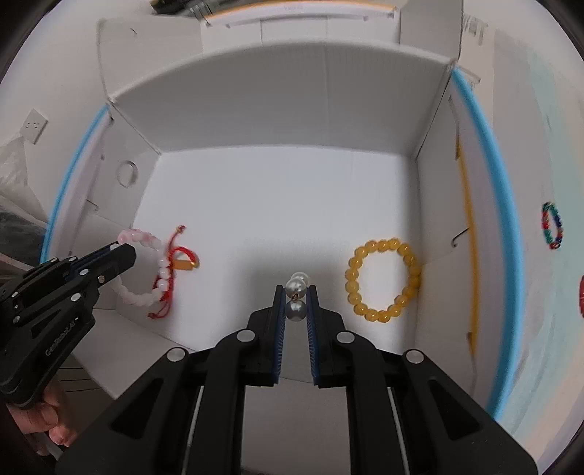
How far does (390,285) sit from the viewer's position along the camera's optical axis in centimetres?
17.1

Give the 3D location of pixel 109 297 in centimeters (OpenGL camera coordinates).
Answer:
(-23.1, -7.3, -19.5)

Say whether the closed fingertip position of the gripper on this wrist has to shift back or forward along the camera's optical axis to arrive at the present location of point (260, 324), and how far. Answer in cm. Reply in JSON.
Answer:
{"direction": "back", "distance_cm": 4.4}

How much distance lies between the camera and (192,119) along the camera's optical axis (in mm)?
196

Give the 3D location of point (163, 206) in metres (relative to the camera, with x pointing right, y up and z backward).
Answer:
(-0.159, 0.038, -0.230)

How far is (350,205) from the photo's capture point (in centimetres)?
19.7

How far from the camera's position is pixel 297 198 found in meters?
0.206

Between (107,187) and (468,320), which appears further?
(107,187)

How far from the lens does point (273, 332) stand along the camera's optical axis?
7.9 centimetres

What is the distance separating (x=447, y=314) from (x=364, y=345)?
7.9cm

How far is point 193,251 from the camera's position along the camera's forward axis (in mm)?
207

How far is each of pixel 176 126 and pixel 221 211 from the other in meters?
0.118

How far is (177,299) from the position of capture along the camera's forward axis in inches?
7.66

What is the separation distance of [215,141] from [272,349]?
0.775 feet

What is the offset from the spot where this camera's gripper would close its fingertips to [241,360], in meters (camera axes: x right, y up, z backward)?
(-0.020, -0.004, 0.064)

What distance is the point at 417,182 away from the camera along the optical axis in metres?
0.193

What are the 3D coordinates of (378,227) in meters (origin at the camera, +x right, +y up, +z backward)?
(0.070, 0.009, -0.187)

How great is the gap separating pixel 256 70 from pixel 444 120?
5.85 inches

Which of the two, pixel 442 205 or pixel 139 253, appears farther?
pixel 139 253

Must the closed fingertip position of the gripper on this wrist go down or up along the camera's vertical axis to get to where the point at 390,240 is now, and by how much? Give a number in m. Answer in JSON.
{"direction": "up", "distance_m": 0.035}

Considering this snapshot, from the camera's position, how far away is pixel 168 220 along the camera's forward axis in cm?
22.3

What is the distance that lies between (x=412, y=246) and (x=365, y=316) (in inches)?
2.85

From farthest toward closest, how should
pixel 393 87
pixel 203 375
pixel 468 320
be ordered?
pixel 393 87, pixel 468 320, pixel 203 375

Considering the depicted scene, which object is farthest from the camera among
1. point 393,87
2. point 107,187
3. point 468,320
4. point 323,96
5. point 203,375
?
point 107,187

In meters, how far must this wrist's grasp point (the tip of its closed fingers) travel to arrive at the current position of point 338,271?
0.061

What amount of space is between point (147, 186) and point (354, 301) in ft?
0.929

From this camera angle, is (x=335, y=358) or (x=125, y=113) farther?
(x=125, y=113)
